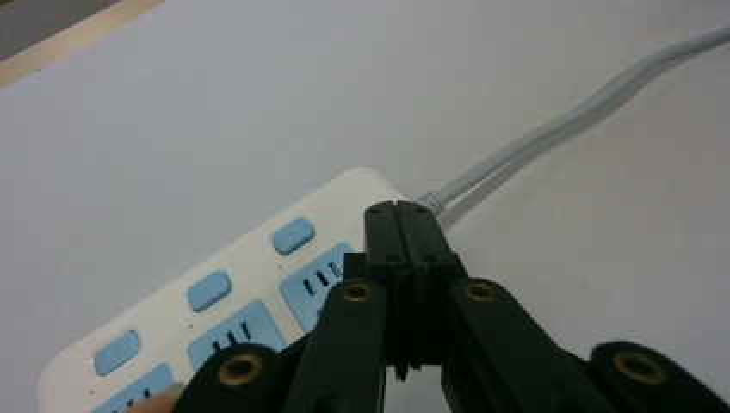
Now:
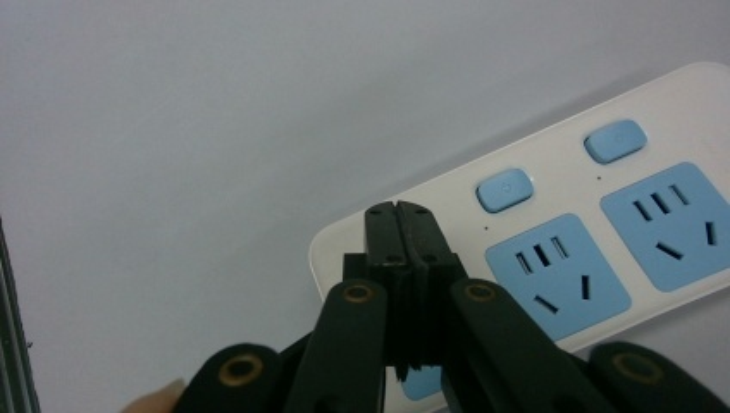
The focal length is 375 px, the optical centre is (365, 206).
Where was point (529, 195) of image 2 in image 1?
[225, 291]
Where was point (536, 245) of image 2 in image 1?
[229, 332]
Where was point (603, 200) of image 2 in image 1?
[282, 284]
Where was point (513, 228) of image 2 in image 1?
[213, 321]
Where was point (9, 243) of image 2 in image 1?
out of view
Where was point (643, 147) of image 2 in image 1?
[312, 237]
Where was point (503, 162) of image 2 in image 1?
[212, 267]
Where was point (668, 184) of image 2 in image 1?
[328, 262]
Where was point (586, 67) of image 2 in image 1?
[315, 177]
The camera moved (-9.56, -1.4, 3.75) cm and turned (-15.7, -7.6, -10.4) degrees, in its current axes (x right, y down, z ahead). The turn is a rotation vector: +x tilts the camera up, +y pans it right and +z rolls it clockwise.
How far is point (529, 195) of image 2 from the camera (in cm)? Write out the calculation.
Same point in image 1: (225, 291)
Lens distortion: small
Corrected for the turn = (225, 291) rotated by (15.7, 7.6, 10.4) degrees = (278, 165)
Shift in x = 278 − 529 = -251 px
Pixels from centre = 278 − 365 = -87 px
Depth = (focal length × move right − pixels from centre × move ahead) ÷ shift = (375 × (-9.56) − (-87) × 3.75) ÷ (-251) = (-3585 − (-326.25)) ÷ (-251) = -3258.75 ÷ (-251) = 13.0 cm
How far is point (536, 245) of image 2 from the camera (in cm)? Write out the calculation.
Same point in image 1: (229, 332)
Lens distortion: small
Corrected for the turn = (229, 332) rotated by (15.7, 7.6, 10.4) degrees = (278, 203)
Shift in x = 278 − 536 = -258 px
Pixels from centre = 278 − 365 = -87 px
Depth = (focal length × move right − pixels from centre × move ahead) ÷ shift = (375 × (-9.56) − (-87) × 3.75) ÷ (-258) = (-3585 − (-326.25)) ÷ (-258) = -3258.75 ÷ (-258) = 12.6 cm
